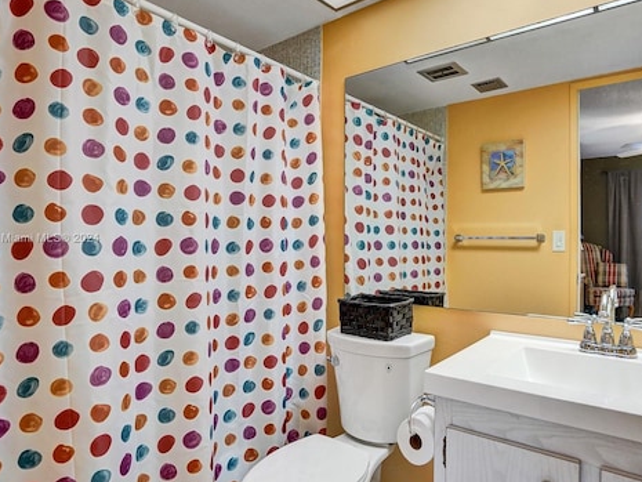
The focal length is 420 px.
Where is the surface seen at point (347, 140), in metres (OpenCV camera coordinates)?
(0.13, -0.47, 1.95)

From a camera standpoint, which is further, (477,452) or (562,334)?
(562,334)

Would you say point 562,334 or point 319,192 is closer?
point 562,334

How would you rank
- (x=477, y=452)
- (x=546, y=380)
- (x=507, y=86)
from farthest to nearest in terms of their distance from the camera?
(x=507, y=86)
(x=546, y=380)
(x=477, y=452)

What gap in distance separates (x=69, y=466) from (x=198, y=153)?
104cm

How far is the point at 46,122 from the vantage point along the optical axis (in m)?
1.26

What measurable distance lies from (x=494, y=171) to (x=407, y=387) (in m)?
0.87

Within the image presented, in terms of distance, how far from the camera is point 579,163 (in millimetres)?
1318

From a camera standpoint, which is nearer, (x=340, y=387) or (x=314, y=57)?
(x=340, y=387)

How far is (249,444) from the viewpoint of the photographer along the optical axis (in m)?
1.81

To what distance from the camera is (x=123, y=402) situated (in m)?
1.39

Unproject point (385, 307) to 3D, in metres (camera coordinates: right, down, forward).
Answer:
(0.25, 0.25, 1.59)

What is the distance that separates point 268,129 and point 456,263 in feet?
3.23

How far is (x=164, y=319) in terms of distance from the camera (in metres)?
1.50

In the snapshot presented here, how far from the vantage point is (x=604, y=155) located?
127 cm

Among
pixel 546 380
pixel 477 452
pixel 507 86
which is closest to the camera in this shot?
pixel 477 452

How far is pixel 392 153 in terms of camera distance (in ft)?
6.14

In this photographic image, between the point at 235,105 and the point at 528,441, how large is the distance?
5.10 feet

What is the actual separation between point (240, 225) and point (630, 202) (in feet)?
4.60

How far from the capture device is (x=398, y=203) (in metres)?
1.86

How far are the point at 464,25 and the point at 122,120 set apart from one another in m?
1.26

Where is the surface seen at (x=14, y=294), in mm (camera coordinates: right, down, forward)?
(-820, 145, 1236)

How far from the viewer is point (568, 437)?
901mm
